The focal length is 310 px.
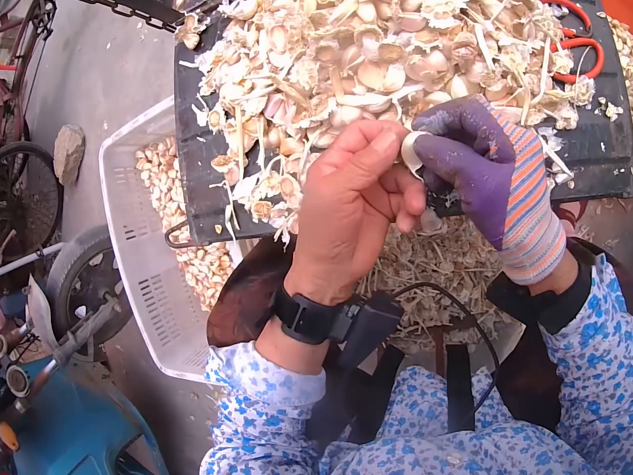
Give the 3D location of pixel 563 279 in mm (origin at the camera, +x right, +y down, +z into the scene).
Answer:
(163, 32, 161)

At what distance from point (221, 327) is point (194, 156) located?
203mm

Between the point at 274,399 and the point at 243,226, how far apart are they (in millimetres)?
195

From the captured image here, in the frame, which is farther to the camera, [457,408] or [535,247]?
[457,408]

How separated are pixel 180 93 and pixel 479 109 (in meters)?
0.35

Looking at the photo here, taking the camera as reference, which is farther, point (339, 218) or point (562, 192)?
point (562, 192)

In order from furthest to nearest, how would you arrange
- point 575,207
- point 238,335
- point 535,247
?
point 575,207
point 238,335
point 535,247

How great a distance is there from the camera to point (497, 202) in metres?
0.16

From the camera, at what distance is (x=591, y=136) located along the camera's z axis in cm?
20.7

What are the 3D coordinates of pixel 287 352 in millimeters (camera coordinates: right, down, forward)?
(-25, 90, 234)

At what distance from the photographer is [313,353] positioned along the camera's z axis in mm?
242

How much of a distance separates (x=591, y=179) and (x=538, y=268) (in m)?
0.17

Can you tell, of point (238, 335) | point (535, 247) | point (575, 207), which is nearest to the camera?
point (535, 247)

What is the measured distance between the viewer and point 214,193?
1.162ft

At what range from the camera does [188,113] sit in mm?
345

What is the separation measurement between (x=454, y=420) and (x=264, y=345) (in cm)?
24.2

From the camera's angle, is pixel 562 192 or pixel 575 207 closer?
pixel 562 192

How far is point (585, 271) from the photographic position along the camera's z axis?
16.2 cm

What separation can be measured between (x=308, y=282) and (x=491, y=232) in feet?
0.42

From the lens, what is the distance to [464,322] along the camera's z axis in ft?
2.21

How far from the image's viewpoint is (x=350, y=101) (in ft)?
0.83

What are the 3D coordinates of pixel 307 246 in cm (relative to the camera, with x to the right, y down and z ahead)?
(-0.6, 0.6, 21.6)

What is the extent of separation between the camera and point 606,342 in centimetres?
15.2
